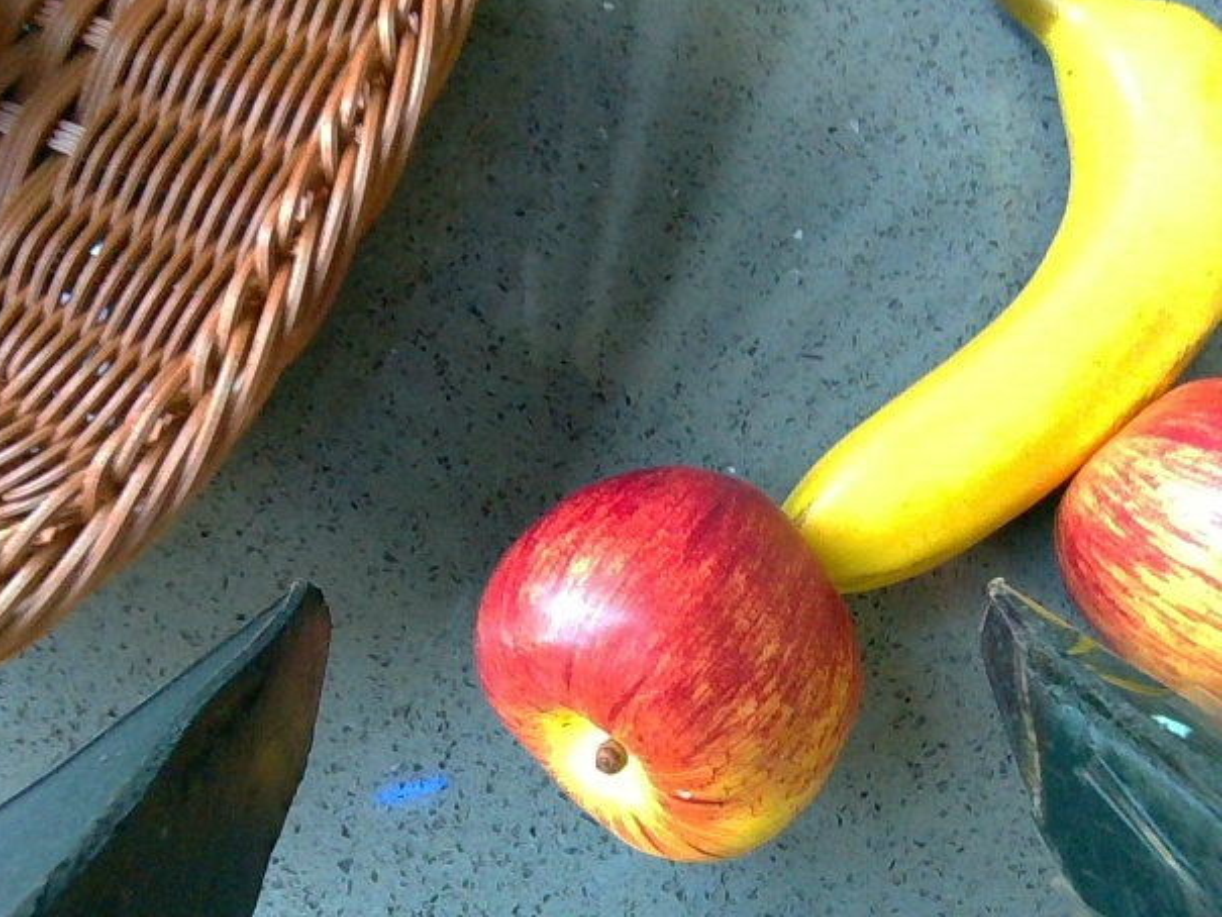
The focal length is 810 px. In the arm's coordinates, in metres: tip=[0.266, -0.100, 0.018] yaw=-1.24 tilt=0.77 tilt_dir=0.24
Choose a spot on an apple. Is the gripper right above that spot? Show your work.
Apple: pixel (667, 649)
Spot straight below the gripper: (606, 617)
Gap right in the picture: about 0.009 m
Gap up in the picture: about -0.004 m
Picture right, in the arm's axes = (cos(yaw), sin(yaw)) = (cos(-1.24), sin(-1.24)) = (0.325, -0.946)
Picture up, in the arm's axes = (-sin(yaw), cos(yaw)) = (0.946, 0.325)
Move = gap right * picture right + gap up * picture up = 0.009 * (0.325, -0.946) + (-0.004) * (0.946, 0.325) = (-0.001, -0.010) m
Target = tip + move = (0.266, -0.100) + (-0.001, -0.010) = (0.265, -0.110) m
Length of the move = sqrt((-0.001)^2 + (-0.010)^2) = 0.010 m
Lined up (within 0.02 m)? 0.010 < 0.02, so yes
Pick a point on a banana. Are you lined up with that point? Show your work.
Banana: pixel (1122, 301)
Spot straight below the gripper: (606, 617)
Gap right in the picture: about 0.122 m
Gap up in the picture: about 0.074 m
Picture right, in the arm's axes = (cos(yaw), sin(yaw)) = (cos(-1.24), sin(-1.24)) = (0.325, -0.946)
Picture up, in the arm's axes = (-sin(yaw), cos(yaw)) = (0.946, 0.325)
Move = gap right * picture right + gap up * picture up = 0.122 * (0.325, -0.946) + 0.074 * (0.946, 0.325) = (0.110, -0.091) m
Target = tip + move = (0.266, -0.100) + (0.110, -0.091) = (0.376, -0.191) m
Length of the move = sqrt(0.110^2 + (-0.091)^2) = 0.143 m
Lined up (within 0.02 m)? 0.143 >= 0.02, so no
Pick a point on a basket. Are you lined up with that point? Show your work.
Basket: pixel (174, 128)
Spot straight below the gripper: (606, 617)
Gap right in the picture: about -0.106 m
Gap up in the picture: about 0.123 m
Picture right, in the arm's axes = (cos(yaw), sin(yaw)) = (cos(-1.24), sin(-1.24)) = (0.325, -0.946)
Picture up, in the arm's axes = (-sin(yaw), cos(yaw)) = (0.946, 0.325)
Move = gap right * picture right + gap up * picture up = -0.106 * (0.325, -0.946) + 0.123 * (0.946, 0.325) = (0.082, 0.140) m
Target = tip + move = (0.266, -0.100) + (0.082, 0.140) = (0.348, 0.040) m
Length of the move = sqrt(0.082^2 + 0.140^2) = 0.162 m
Lined up (within 0.02 m)? 0.162 >= 0.02, so no
